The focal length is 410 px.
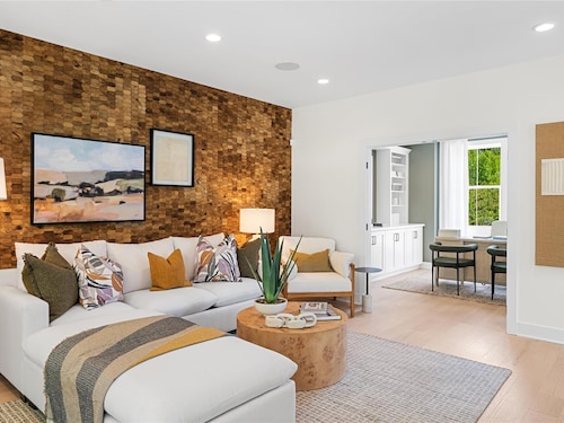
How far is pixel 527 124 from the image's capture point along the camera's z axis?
3.90 metres

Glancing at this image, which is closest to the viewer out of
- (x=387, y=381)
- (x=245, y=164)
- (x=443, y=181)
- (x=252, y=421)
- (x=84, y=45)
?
(x=252, y=421)

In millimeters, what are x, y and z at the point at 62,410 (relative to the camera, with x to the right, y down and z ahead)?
(-1095, 990, 2068)

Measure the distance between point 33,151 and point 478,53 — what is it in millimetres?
3909

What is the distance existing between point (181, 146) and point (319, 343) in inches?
106

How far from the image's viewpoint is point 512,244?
3.98 metres

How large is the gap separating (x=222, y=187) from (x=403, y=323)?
2528mm

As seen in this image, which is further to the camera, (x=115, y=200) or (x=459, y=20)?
(x=115, y=200)

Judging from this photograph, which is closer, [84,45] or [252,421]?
[252,421]

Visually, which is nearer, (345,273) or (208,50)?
(208,50)

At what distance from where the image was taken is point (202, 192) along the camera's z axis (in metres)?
4.72

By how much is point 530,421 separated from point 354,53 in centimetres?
303

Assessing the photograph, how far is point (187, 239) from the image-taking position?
4229mm

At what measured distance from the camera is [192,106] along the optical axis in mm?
4573

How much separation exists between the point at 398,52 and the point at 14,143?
10.8 ft

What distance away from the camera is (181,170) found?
4.47 m

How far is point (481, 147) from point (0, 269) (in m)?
7.41

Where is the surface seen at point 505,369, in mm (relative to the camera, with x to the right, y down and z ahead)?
(1682, 1186, 3103)

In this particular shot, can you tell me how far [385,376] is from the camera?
2994mm

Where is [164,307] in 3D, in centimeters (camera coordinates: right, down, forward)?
(-92, 75, 323)

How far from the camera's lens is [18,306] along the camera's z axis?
258cm

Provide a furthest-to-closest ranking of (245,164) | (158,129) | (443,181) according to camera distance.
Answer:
1. (443,181)
2. (245,164)
3. (158,129)

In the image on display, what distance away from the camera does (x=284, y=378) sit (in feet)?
6.70
